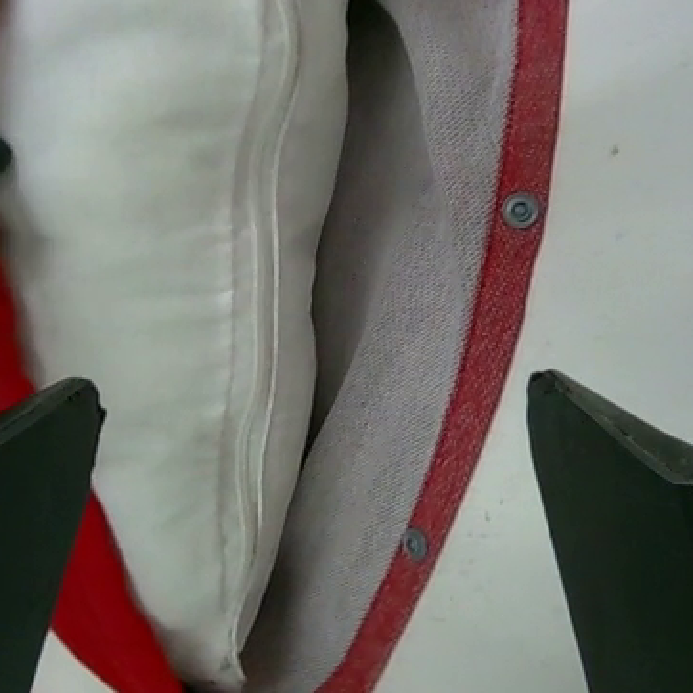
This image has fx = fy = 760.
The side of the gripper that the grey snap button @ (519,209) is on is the right.
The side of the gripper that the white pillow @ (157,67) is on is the left.
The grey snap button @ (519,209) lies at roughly twenty-five centimetres from the camera.
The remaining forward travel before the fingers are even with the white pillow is ten centimetres.
